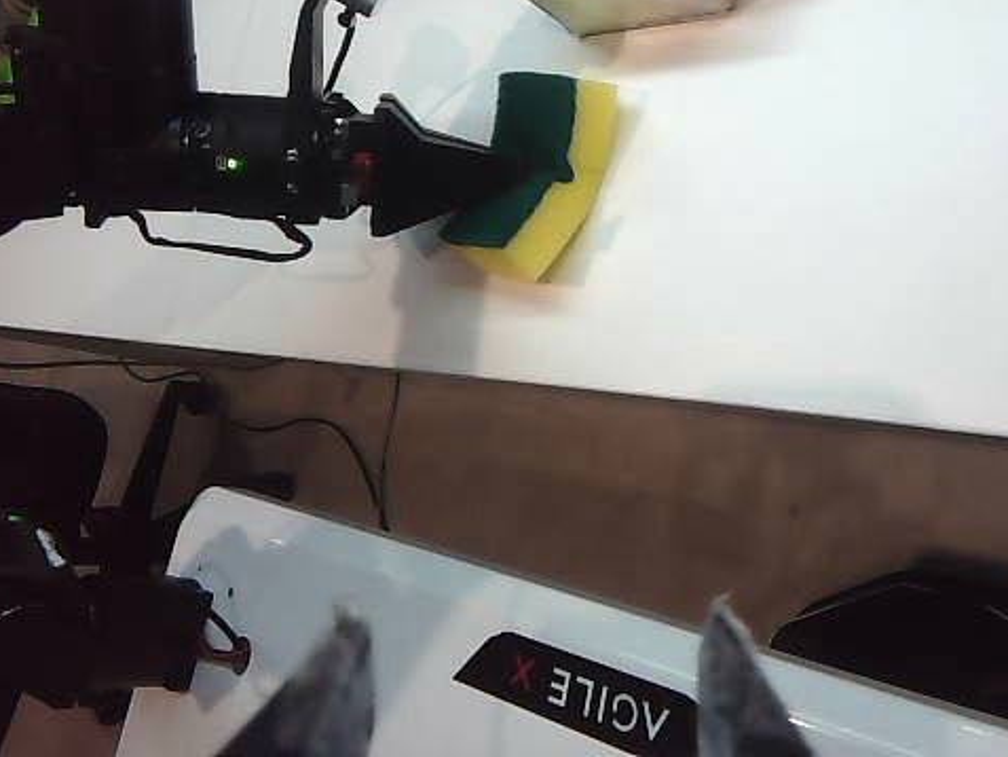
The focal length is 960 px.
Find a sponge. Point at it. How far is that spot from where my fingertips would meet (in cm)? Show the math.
Where the fingertips would meet: pixel (541, 620), depth ≈ 9.6 cm
Sponge: pixel (556, 121), depth ≈ 46.0 cm
Forward = object depth − fingertip depth = 46.0 − 9.6 = 36.4 cm
Right of the fingertips ≈ -2.7 cm
Down from the fingertips ≈ -9.7 cm
Total distance = √(forward² + right² + down²) = √(36.4² + (-2.7)² + (-9.7)²) = 37.8 cm
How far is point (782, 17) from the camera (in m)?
0.42
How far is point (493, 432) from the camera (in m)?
1.59
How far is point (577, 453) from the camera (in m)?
1.47
